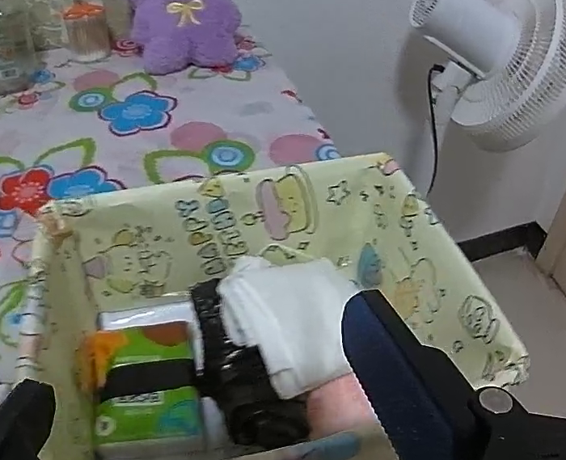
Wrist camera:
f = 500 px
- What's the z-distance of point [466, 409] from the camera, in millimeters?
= 81
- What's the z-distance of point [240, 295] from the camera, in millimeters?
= 232
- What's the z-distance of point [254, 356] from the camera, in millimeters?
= 250
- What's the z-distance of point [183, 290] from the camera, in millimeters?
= 287
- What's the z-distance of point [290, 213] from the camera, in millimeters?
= 275
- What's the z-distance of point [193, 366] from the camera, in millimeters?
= 248
